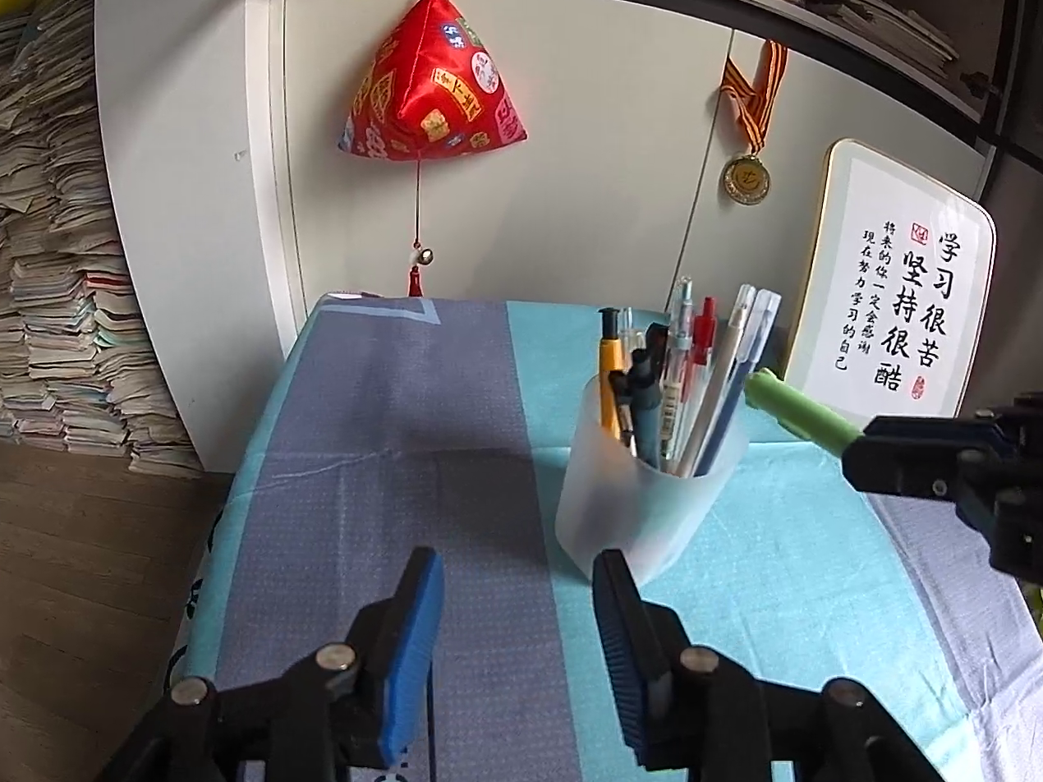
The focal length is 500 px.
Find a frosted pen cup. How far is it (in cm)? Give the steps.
Pixel: (614, 502)
Opposite edges: (566, 471), (708, 510)
Size in the image = sqrt((708 - 566)^2 + (510 - 471)^2) = 147 px
True size: about 6.8 cm
Depth = focal length * true size / size in the image = 500 * 6.8 / 147 = 23.1 cm
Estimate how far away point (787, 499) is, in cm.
31.0
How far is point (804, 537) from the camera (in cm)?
28.8
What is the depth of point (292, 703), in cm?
6.5
